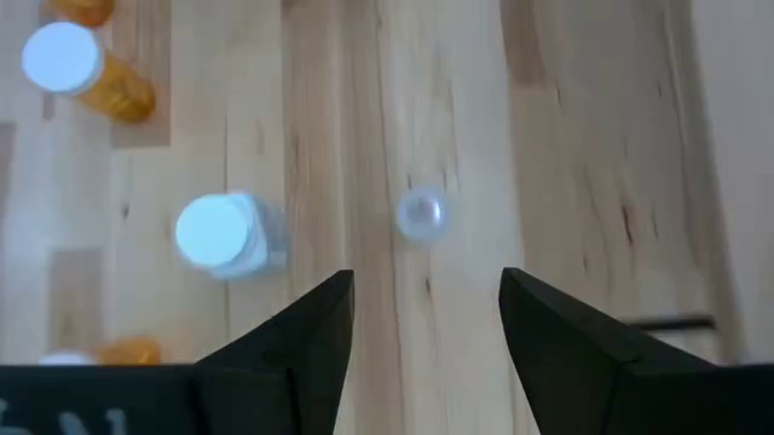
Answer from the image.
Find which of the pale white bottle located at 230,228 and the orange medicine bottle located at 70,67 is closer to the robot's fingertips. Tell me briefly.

Nearer: the pale white bottle

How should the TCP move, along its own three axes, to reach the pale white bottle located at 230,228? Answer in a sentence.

The hand-frame displacement from the fingertips to the pale white bottle located at 230,228 is 3.8 inches left, 0.9 inches down and 3.9 inches forward.

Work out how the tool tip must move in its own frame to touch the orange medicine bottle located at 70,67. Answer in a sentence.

The gripper should go 8.2 inches left, 2.4 inches up and 6.3 inches forward.

